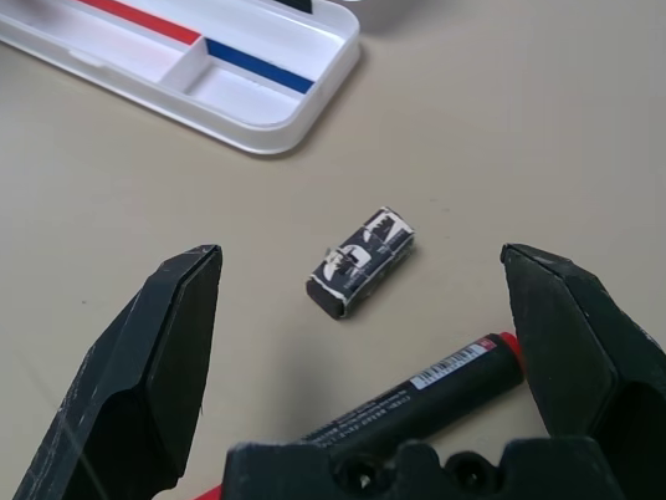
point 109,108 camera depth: 21.5 centimeters.
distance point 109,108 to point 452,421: 19.0 centimeters.
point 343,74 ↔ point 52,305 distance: 15.5 centimeters.
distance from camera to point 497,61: 23.4 centimeters.
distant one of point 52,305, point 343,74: Point 343,74.
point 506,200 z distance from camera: 19.8 centimeters.
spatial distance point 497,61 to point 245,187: 13.7 centimeters.
